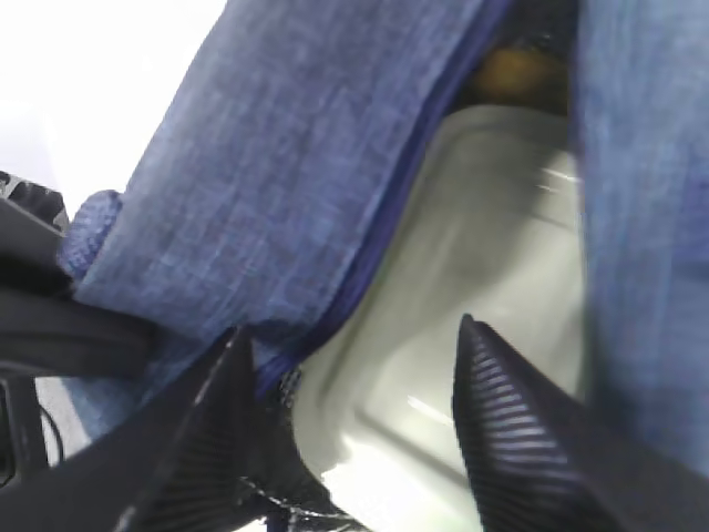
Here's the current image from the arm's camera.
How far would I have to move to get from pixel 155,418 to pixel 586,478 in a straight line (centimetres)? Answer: 5.9 centimetres
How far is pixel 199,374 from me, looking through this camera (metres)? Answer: 0.093 metres
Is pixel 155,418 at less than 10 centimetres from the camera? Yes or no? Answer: yes
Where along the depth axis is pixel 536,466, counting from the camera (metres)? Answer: 0.075 metres
